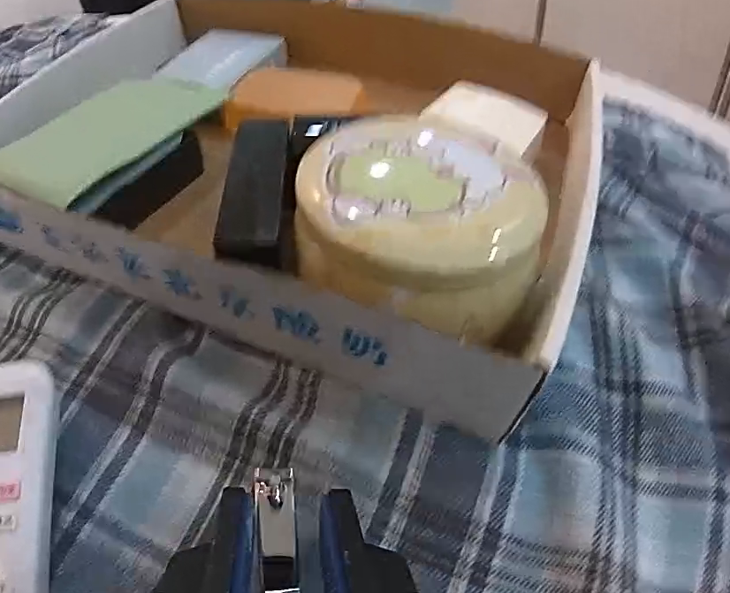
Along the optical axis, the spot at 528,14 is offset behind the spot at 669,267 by 113 cm.
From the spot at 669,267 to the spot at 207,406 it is 18 cm.
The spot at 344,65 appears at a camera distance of 28 cm.
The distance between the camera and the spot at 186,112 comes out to 20 cm.
